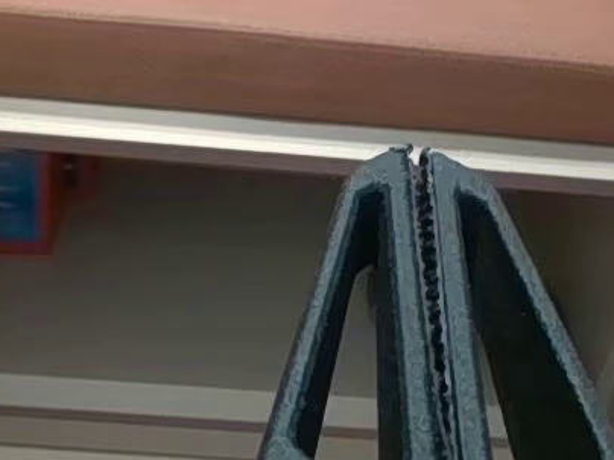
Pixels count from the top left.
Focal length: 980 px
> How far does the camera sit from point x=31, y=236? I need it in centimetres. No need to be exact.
127 centimetres
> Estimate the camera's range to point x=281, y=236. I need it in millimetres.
1356 millimetres
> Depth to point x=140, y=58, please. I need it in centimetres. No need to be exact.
90 centimetres
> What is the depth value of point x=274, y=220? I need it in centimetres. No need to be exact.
137 centimetres
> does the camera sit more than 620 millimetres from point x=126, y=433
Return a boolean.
true
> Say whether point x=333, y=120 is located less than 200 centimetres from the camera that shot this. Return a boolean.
true
